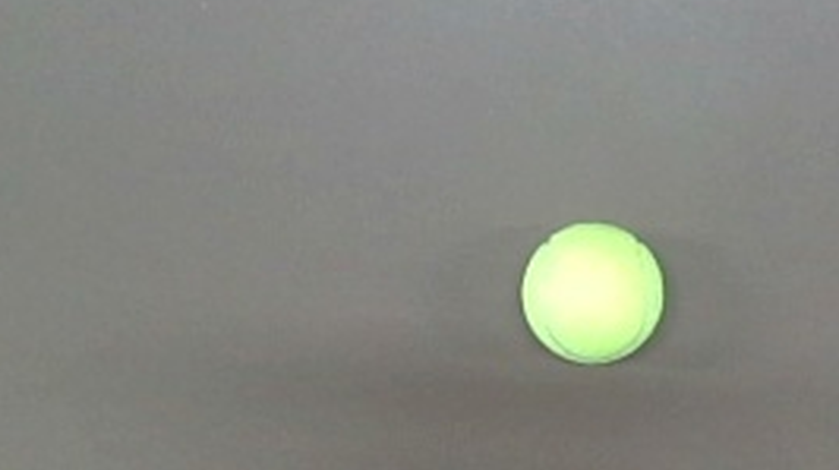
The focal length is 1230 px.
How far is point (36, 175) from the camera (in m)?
0.611
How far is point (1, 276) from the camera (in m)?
0.615
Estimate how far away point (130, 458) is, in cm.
62.1
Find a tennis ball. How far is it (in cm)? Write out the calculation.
Pixel: (594, 294)
Opposite edges: (522, 294), (663, 294)
Size in the image = 663 - 522 = 141 px
Physical size ≈ 6.6 cm
Distance from the camera = focal length * physical size / size in the image = 1230 * 6.6 / 141 = 57.6 cm
